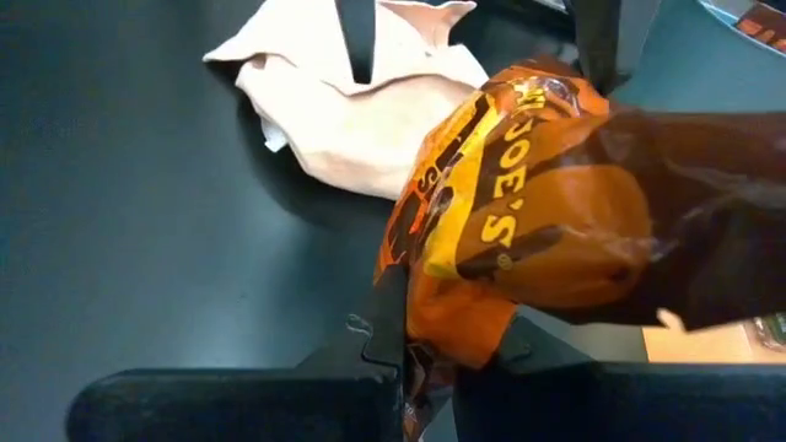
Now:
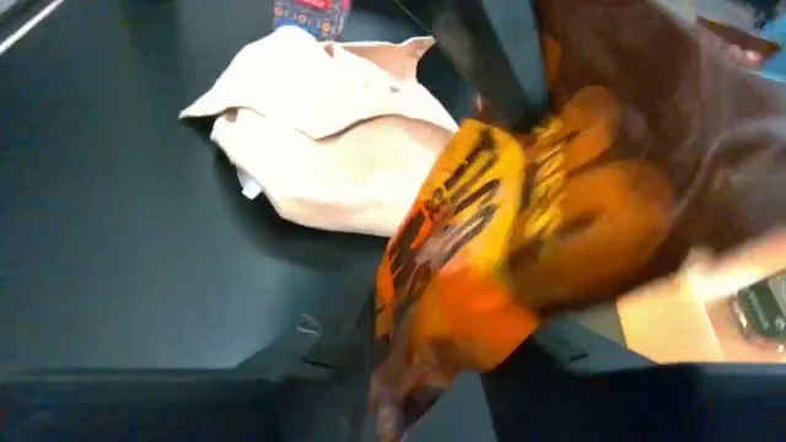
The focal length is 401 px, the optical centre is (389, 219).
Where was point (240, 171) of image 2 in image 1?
[265, 121]
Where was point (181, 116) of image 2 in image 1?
[204, 59]
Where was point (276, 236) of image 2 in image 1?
[298, 192]
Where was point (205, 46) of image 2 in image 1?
out of view
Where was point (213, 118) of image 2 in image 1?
[239, 63]
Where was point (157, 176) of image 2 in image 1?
[178, 119]
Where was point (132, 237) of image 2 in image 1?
[150, 179]
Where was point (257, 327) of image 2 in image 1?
[275, 282]
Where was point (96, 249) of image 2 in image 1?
[113, 188]
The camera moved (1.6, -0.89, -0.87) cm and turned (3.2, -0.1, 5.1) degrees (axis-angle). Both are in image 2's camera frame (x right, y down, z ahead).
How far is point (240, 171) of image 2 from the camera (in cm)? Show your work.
Same point in image 1: (265, 121)
Lens distortion: small
Without the rotation = (265, 121) rotated by (-3.2, 0.1, -5.1) degrees = (260, 156)
Parallax in x = 260 - 240 = 20 px
Pixels from centre = 260 - 389 = -129 px
Depth = (focal length · move right - pixels from centre · move ahead) / parallax = (401 · 1.6 - (-129) · (-0.87)) / 20 = (641.6 - 112.23) / 20 = 529.37 / 20 = 26.5 cm
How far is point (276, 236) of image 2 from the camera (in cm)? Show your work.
Same point in image 1: (298, 192)
Lens distortion: small
Without the rotation = (298, 192) rotated by (-3.2, 0.1, -5.1) degrees = (298, 223)
Parallax in x = 298 - 276 = 22 px
Pixels from centre = 298 - 389 = -91 px
Depth = (focal length · move right - pixels from centre · move ahead) / parallax = (401 · 1.6 - (-91) · (-0.87)) / 22 = (641.6 - 79.17) / 22 = 562.43 / 22 = 25.6 cm
